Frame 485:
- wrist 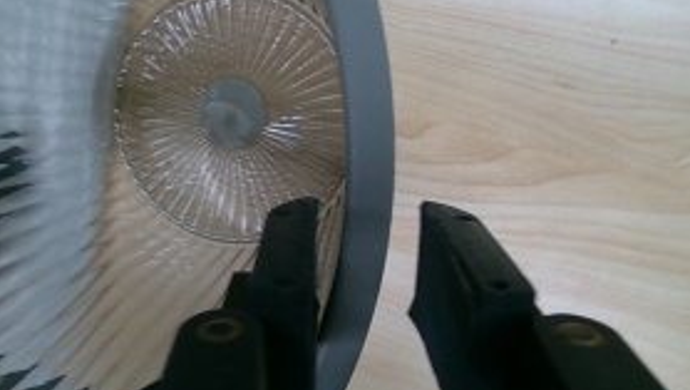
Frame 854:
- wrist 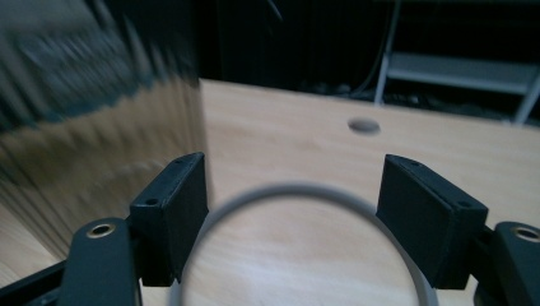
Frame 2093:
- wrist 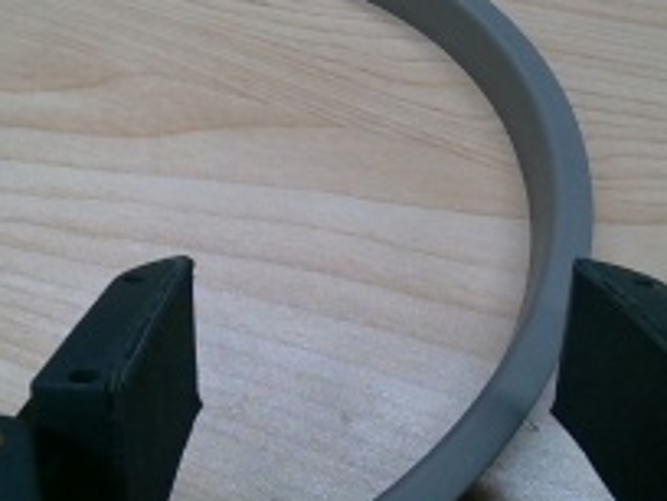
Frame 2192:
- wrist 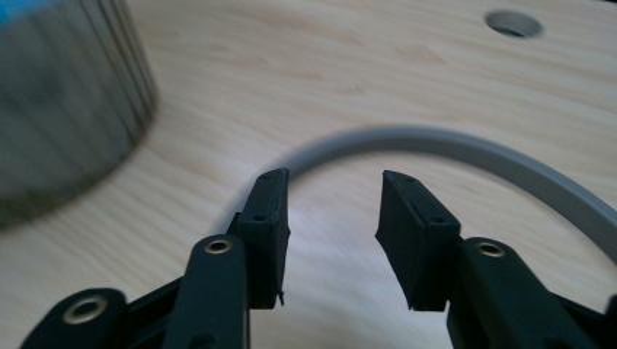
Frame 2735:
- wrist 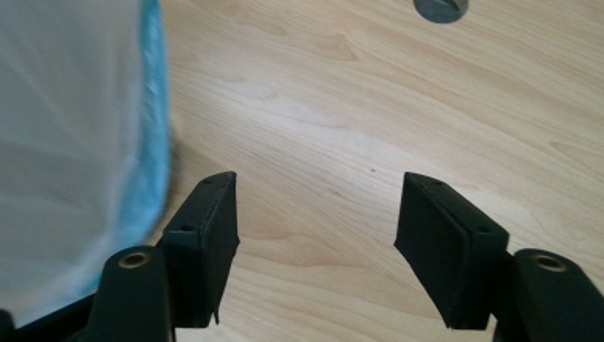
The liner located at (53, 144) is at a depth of 0.115 meters.
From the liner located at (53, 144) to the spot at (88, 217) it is 0.042 meters.
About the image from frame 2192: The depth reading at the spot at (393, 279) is 0.146 meters.
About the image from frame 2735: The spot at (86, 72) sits 0.122 meters from the camera.
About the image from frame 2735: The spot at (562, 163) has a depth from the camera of 0.275 meters.
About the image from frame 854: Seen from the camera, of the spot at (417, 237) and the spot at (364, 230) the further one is the spot at (364, 230).
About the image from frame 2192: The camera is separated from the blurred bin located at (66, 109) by 0.150 meters.
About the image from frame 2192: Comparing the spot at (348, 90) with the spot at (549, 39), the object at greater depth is the spot at (549, 39).
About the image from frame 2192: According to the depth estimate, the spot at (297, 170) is 0.181 meters from the camera.
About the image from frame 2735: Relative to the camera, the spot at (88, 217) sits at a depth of 0.144 meters.
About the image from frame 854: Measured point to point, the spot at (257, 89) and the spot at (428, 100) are 1.743 meters apart.
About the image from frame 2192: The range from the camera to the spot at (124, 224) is 0.162 meters.
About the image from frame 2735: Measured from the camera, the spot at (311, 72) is 0.296 meters away.
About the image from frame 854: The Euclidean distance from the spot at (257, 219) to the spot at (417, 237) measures 0.222 meters.
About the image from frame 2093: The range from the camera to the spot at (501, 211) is 0.159 meters.
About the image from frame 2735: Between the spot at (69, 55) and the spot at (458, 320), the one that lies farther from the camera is the spot at (69, 55).
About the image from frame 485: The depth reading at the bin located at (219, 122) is 0.351 meters.
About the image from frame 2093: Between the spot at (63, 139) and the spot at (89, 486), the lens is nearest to the spot at (89, 486).
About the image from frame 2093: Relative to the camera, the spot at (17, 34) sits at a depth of 0.198 meters.
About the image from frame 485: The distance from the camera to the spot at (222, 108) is 0.350 meters.
